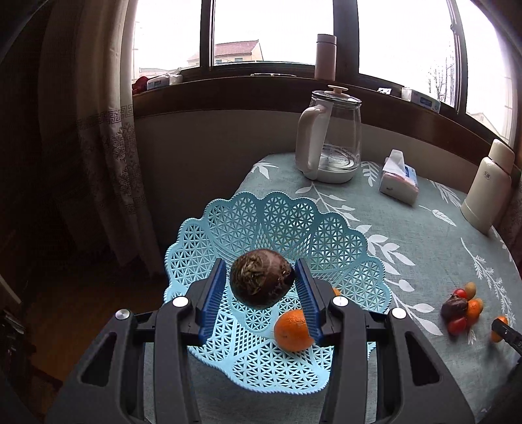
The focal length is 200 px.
> Determine whether the dark passion fruit at <261, 276> is narrower than 2 cm.
A. Yes
B. No
B. No
> Quick one: depth of the pale blue lattice basket?
A. 27.7 cm
B. 14.4 cm
B. 14.4 cm
> What distance separates the dark passion fruit at <261, 276> from the camera?
A. 50.8 cm
B. 10.8 cm
C. 23.4 cm
B. 10.8 cm
> How much distance separates the camera from the tissue pack at <399, 184>?
A. 35.5 cm
B. 63.0 cm
C. 20.0 cm
A. 35.5 cm
> Now find how far the dark passion fruit at <261, 276> is from the tissue pack at <399, 184>.
A. 28.2 cm
B. 40.2 cm
B. 40.2 cm
